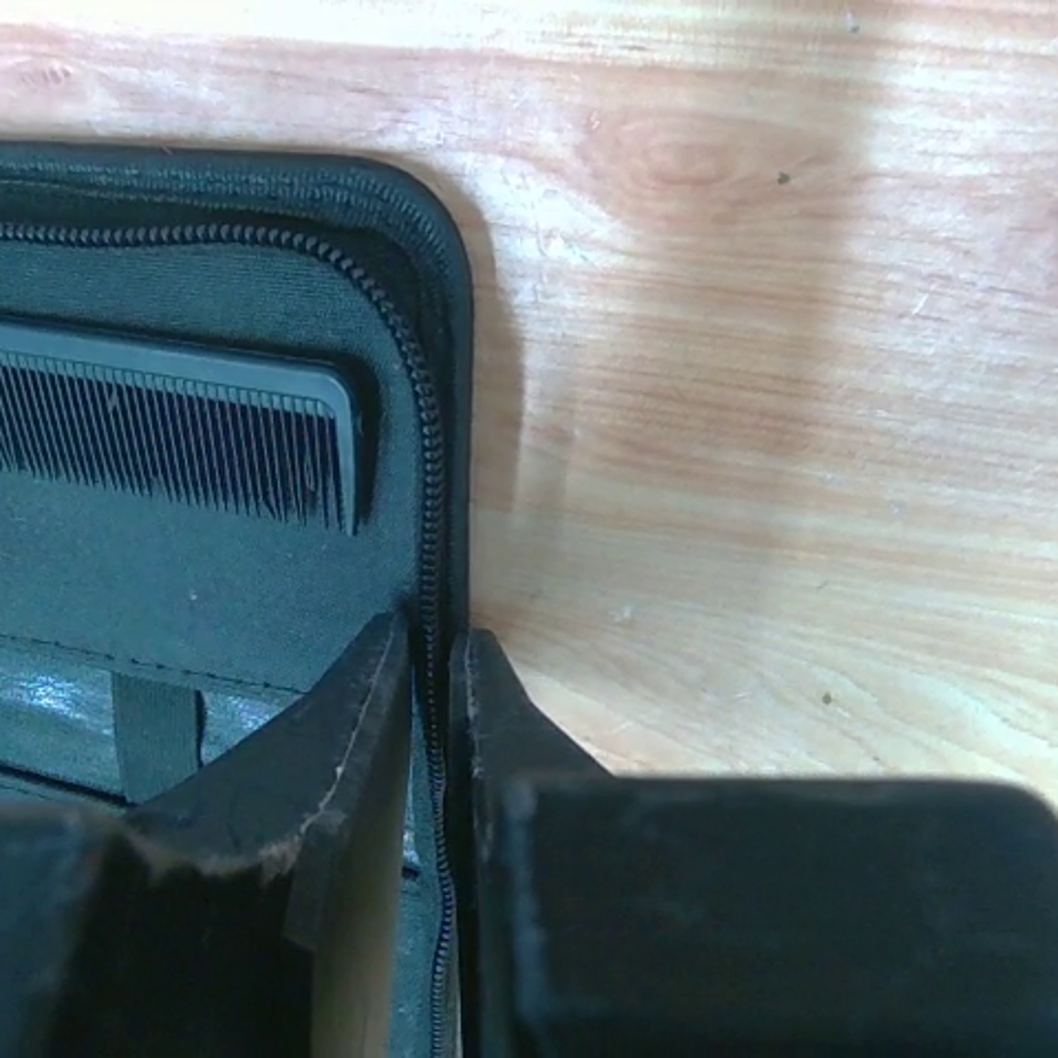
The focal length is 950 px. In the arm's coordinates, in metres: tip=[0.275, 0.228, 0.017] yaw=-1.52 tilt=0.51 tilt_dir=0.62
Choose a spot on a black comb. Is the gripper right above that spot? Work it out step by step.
Black comb: at (195, 424)
Spot straight below the gripper: (440, 623)
Gap right in the picture ≈ -0.035 m
Gap up in the picture ≈ 0.034 m
Picture right, in the arm's axes = (cos(yaw), sin(yaw)) = (cos(-1.52), sin(-1.52)) = (0.051, -0.999)
Picture up, in the arm's axes = (-sin(yaw), cos(yaw)) = (0.999, 0.051)
Move = gap right × picture right + gap up × picture up = -0.035 × (0.051, -0.999) + 0.034 × (0.999, 0.051) = (0.032, 0.037) m
Target = tip + move = (0.275, 0.228) + (0.032, 0.037) = (0.307, 0.265) m
Length of the move = √(0.032² + 0.037²) = 0.049 m
Lined up (within 0.02 m)? 0.049 ≥ 0.02, so no
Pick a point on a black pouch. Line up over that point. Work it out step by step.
Black pouch: at (7, 406)
Spot straight below the gripper: (440, 623)
Gap right in the picture ≈ -0.068 m
Gap up in the picture ≈ 0.034 m
Picture right, in the arm's axes = (cos(yaw), sin(yaw)) = (cos(-1.52), sin(-1.52)) = (0.051, -0.999)
Picture up, in the arm's axes = (-sin(yaw), cos(yaw)) = (0.999, 0.051)
Move = gap right × picture right + gap up × picture up = -0.068 × (0.051, -0.999) + 0.034 × (0.999, 0.051) = (0.030, 0.070) m
Target = tip + move = (0.275, 0.228) + (0.030, 0.070) = (0.305, 0.298) m
Length of the move = √(0.030² + 0.070²) = 0.076 m
Lined up to begin with (within 0.02 m)? 0.076 ≥ 0.02, so no
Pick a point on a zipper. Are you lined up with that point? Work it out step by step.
Zipper: at (267, 236)
Spot straight below the gripper: (440, 623)
Gap right in the picture ≈ -0.020 m
Gap up in the picture ≈ 0.061 m
Picture right, in the arm's axes = (cos(yaw), sin(yaw)) = (cos(-1.52), sin(-1.52)) = (0.051, -0.999)
Picture up, in the arm's axes = (-sin(yaw), cos(yaw)) = (0.999, 0.051)
Move = gap right × picture right + gap up × picture up = -0.020 × (0.051, -0.999) + 0.061 × (0.999, 0.051) = (0.060, 0.023) m
Target = tip + move = (0.275, 0.228) + (0.060, 0.023) = (0.335, 0.251) m
Length of the move = √(0.060² + 0.023²) = 0.064 m
Lined up (within 0.02 m)? 0.064 ≥ 0.02, so no
